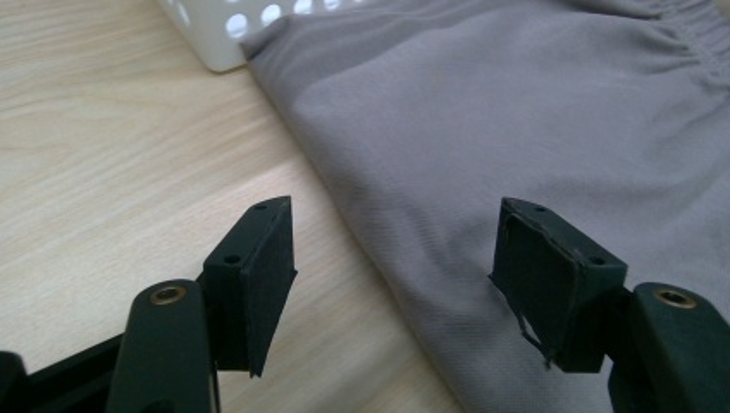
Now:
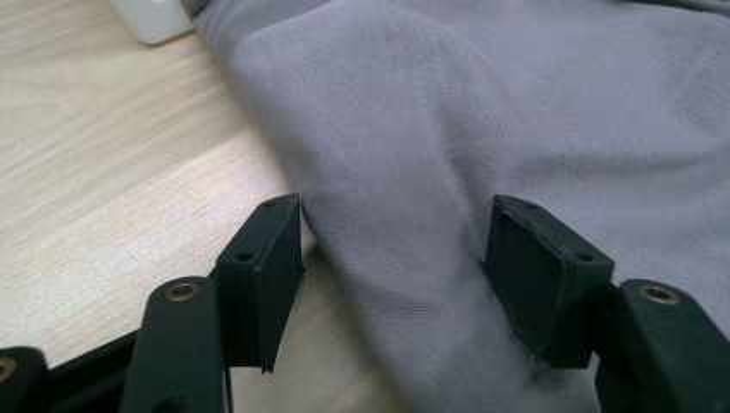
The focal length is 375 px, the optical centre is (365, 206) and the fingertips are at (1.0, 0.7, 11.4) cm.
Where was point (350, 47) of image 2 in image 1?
[395, 98]
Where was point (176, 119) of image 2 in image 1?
[242, 139]
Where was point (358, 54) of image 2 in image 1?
[402, 104]
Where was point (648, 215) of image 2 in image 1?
[634, 235]
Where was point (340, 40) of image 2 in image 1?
[386, 93]
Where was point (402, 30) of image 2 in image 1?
[433, 84]
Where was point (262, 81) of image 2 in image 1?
[322, 124]
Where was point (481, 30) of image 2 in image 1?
[496, 78]
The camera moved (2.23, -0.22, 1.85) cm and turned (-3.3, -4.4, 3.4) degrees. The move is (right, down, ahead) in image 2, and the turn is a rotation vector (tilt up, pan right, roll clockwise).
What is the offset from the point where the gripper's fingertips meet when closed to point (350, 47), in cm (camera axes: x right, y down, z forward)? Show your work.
Same point in image 1: (395, 98)
Lens distortion: small
With the camera's turn undone = (395, 98) rotated by (3.3, 4.4, -3.4) degrees = (418, 71)
Shift in x = 418 − 350 = 68 px
Pixels from centre = 418 − 365 = 53 px
Depth = (focal length × move right − pixels from centre × move ahead) / shift = (375 × 2.23 − 53 × 1.85) / 68 = (836.25 − 98.05) / 68 = 738.2 / 68 = 10.9 cm
Right of the camera = (x − centre x) × depth / focal length = (350 − 365) × 10.9 / 375 = -0.4 cm
Down from the camera = (y − centre y) × depth / focal length = (47 − 206) × 10.9 / 375 = -4.6 cm
From the fingertips = (right, down, depth) − fingertips = (-0.4, -4.6, 10.9) − (1.0, 0.7, 11.4) = (-1.4, -5.3, -0.5) cm
Would closing now pinch that exact spot? no
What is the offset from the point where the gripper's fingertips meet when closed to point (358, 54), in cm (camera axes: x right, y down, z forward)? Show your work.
Same point in image 1: (402, 104)
Lens distortion: small
With the camera's turn undone = (402, 104) rotated by (3.3, 4.4, -3.4) degrees = (425, 76)
Shift in x = 425 − 358 = 67 px
Pixels from centre = 425 − 365 = 60 px
Depth = (focal length × move right − pixels from centre × move ahead) / shift = (375 × 2.23 − 60 × 1.85) / 67 = (836.25 − 111) / 67 = 725.25 / 67 = 10.8 cm
Right of the camera = (x − centre x) × depth / focal length = (358 − 365) × 10.8 / 375 = -0.2 cm
Down from the camera = (y − centre y) × depth / focal length = (54 − 206) × 10.8 / 375 = -4.4 cm
From the fingertips = (right, down, depth) − fingertips = (-0.2, -4.4, 10.8) − (1.0, 0.7, 11.4) = (-1.2, -5.1, -0.6) cm
Would closing now pinch that exact spot? no
